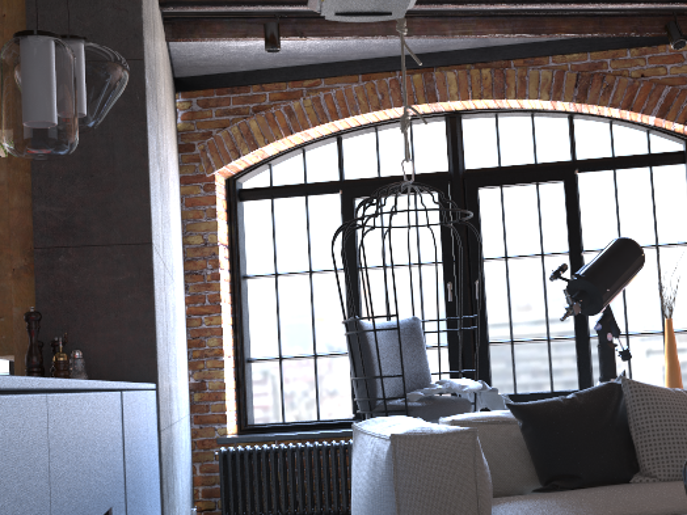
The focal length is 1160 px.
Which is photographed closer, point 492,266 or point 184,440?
point 184,440

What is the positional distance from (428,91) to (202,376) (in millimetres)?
2186

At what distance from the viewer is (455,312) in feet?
23.2

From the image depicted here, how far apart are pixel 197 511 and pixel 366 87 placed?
274 centimetres

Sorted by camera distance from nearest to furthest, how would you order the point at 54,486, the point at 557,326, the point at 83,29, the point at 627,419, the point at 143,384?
the point at 54,486, the point at 143,384, the point at 627,419, the point at 83,29, the point at 557,326

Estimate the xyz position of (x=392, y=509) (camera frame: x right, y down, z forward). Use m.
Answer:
(0.14, 0.73, 3.35)

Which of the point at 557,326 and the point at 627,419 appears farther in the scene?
the point at 557,326

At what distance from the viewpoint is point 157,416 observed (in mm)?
4162

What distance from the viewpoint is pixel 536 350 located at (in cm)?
4399

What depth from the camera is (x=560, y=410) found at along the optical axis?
397 centimetres

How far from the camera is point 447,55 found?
6.92m

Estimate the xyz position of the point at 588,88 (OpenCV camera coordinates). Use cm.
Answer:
(143, -99, 673)

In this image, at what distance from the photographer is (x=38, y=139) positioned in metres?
3.13

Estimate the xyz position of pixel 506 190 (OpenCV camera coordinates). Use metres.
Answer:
(6.33, -2.59, 44.76)

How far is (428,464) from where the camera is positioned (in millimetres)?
3319

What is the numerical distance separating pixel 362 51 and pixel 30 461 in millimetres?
5532

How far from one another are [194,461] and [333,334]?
1488 inches

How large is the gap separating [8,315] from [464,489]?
6.20ft

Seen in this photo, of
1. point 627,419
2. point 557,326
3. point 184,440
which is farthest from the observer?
point 557,326

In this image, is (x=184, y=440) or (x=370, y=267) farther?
(x=370, y=267)

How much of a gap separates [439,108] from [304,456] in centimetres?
223

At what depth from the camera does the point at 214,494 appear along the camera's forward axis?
701 cm

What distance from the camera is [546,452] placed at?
392 centimetres
